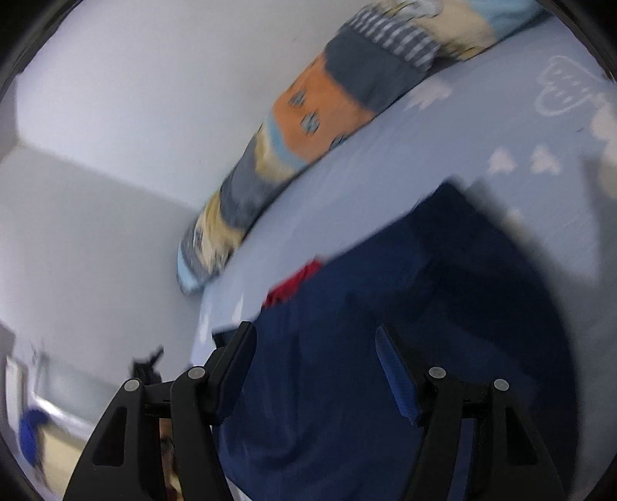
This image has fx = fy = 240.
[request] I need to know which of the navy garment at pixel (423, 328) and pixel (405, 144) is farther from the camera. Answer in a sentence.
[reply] The farther one is pixel (405, 144).
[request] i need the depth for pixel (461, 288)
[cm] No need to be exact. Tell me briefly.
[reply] Estimated at 15 cm.
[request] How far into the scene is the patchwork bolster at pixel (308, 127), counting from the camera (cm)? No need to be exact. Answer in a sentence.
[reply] It's roughly 37 cm from the lens.
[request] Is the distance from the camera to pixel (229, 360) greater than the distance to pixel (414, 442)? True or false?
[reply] false
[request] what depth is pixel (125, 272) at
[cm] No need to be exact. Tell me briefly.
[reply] Maybe 86 cm.
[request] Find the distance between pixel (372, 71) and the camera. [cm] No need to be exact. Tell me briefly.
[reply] Approximately 25 cm.
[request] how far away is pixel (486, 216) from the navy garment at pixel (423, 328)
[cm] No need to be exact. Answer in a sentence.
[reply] They're about 10 cm apart.
